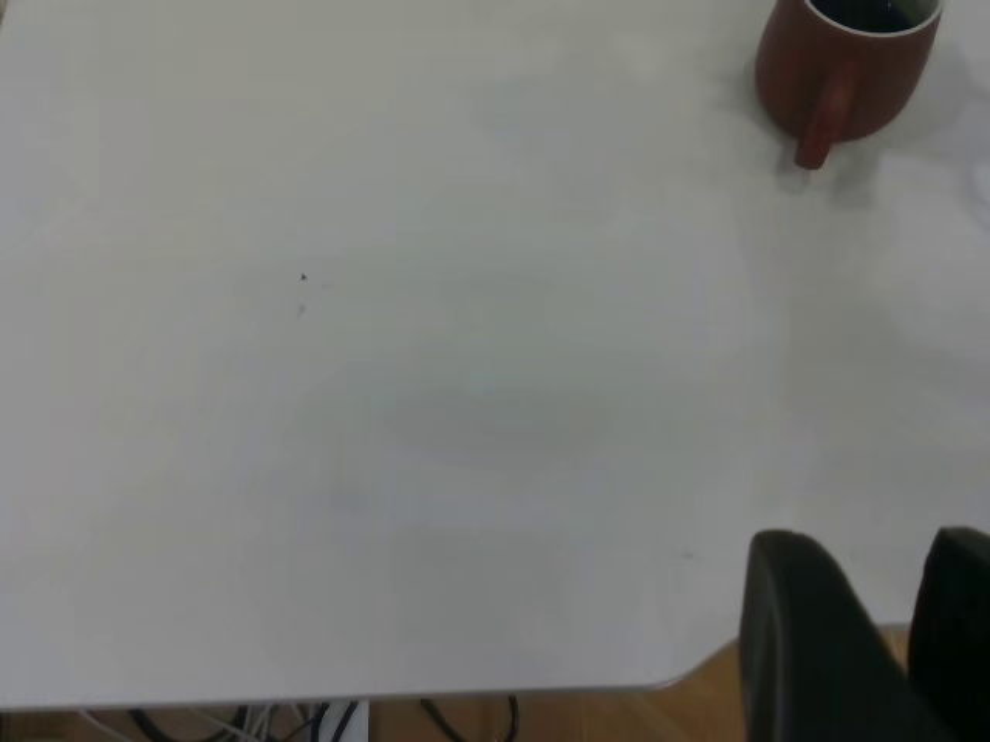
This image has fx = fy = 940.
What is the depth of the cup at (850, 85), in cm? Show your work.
Real span: about 9.1 cm
Opposite edges: (755, 85), (916, 85)
Span in pixels = 916 - 755 = 161 px
Depth = focal length * real span / span in pixels = 940 * 9.1 / 161 = 53.1 cm
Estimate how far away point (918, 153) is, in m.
0.576
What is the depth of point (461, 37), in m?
0.623
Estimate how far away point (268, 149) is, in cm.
58.6
